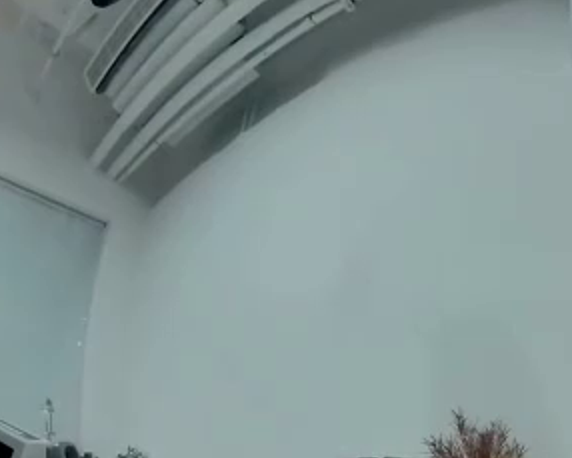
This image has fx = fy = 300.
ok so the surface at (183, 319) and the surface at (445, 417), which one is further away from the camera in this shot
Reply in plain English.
Between the surface at (445, 417) and the surface at (183, 319), the one that lies farther from the camera is the surface at (183, 319).

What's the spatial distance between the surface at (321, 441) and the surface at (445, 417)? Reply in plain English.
The distance of the surface at (321, 441) from the surface at (445, 417) is about 15.2in.

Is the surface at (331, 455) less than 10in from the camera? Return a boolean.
False

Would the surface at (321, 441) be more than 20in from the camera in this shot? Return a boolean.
True

